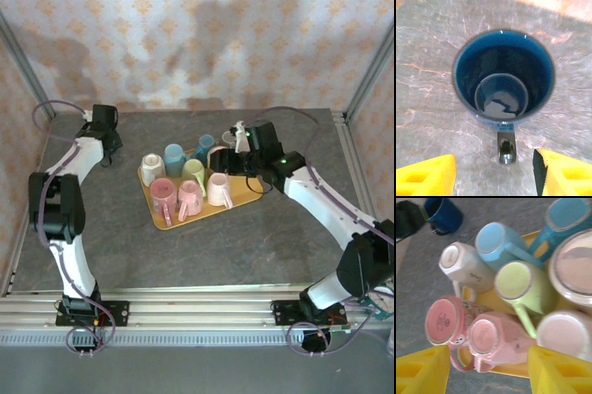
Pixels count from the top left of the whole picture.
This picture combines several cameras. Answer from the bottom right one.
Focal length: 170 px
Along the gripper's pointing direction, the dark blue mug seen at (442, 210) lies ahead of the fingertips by 40.8 cm.
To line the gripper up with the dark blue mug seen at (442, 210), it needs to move 12.1 cm to the left.
